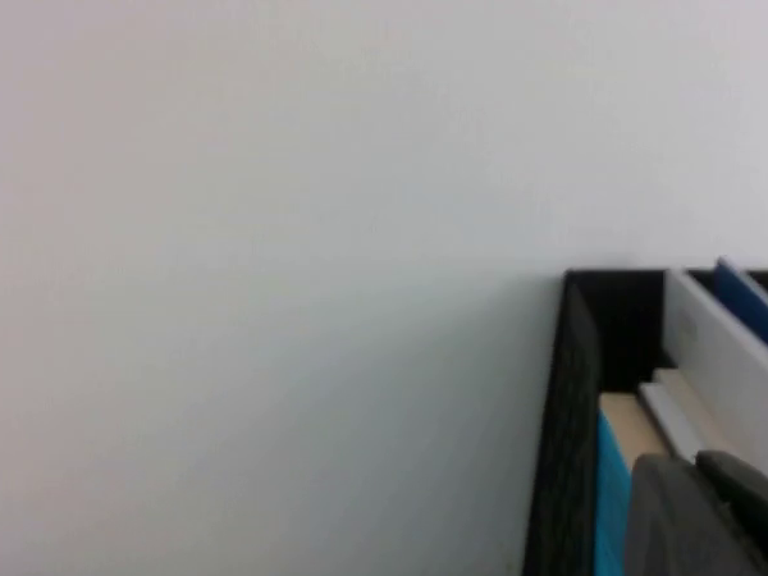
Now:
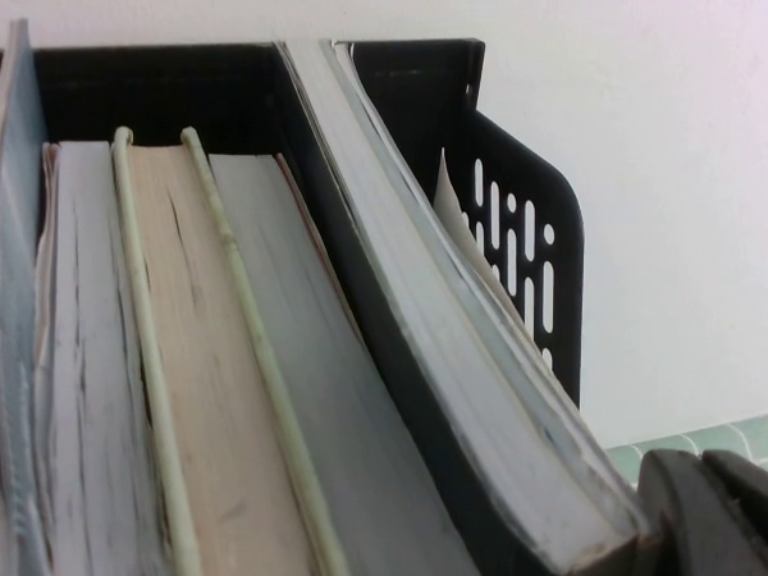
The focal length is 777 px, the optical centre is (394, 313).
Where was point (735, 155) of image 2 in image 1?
out of view
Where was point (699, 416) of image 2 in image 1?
out of view
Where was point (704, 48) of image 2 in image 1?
out of view
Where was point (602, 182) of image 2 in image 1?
out of view
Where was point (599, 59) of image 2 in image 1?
out of view
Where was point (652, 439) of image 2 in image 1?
out of view
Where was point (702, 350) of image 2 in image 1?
out of view
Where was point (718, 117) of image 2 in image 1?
out of view
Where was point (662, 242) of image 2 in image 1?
out of view
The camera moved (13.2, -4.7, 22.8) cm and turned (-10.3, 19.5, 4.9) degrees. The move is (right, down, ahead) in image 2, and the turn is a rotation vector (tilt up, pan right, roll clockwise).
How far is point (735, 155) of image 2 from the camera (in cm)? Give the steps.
In image 1: out of view, so can't triangulate
Depth by eye ≈ 52.0 cm
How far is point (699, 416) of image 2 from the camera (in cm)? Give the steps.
In image 1: out of view, so can't triangulate
Depth by eye ≈ 67.9 cm
